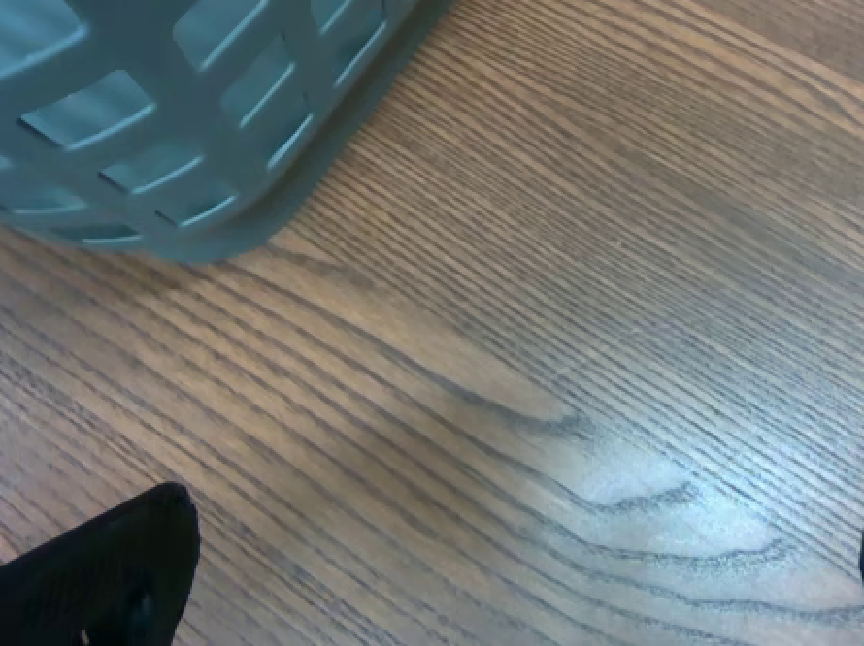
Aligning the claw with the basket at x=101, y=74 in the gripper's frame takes 2.8 inches left and 2.3 inches up.
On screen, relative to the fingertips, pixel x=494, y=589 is lower.
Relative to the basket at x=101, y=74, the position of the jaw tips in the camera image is lower.
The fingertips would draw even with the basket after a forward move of 1.6 inches.
